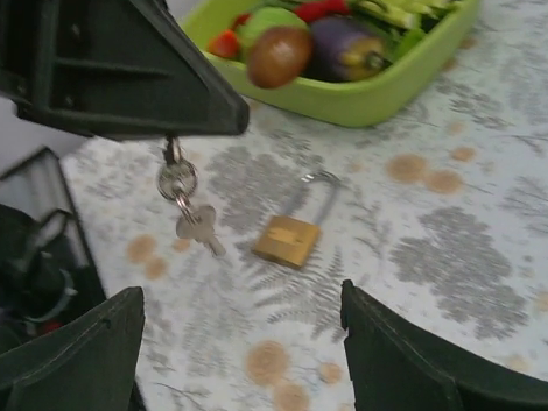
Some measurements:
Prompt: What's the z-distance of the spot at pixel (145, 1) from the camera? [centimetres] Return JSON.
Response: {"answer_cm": 18.7}

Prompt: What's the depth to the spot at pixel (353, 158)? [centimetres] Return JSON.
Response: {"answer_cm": 50.3}

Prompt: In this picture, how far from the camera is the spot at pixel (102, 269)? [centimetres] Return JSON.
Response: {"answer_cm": 51.8}

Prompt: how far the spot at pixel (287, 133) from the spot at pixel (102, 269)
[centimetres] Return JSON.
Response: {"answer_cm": 27.2}

